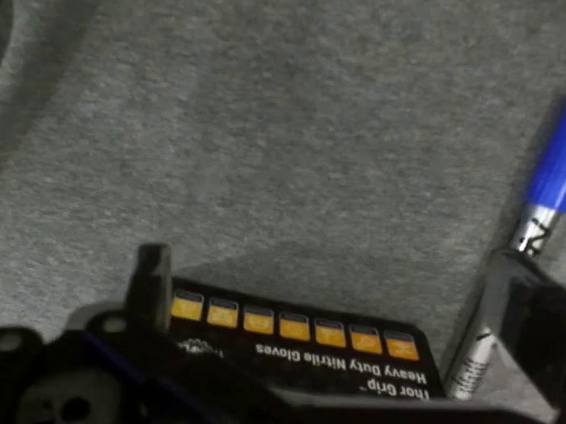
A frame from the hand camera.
nearer item, the point at x=237, y=291 vs the point at x=565, y=140:
the point at x=565, y=140
Euclidean the point at x=121, y=409–the point at x=237, y=291:
7.4 inches
the point at x=121, y=409 distance to camera:
4.4 inches
range the point at x=565, y=140 to the point at x=367, y=329:
4.8 inches
measured depth of the point at x=163, y=232:
11.2 inches
camera-nearest of the point at x=367, y=329 and the point at x=68, y=107:
the point at x=68, y=107
the point at x=323, y=333 distance from viewpoint:
11.3 inches
straight-line distance the point at x=68, y=107 to the point at x=163, y=232:
2.9 inches
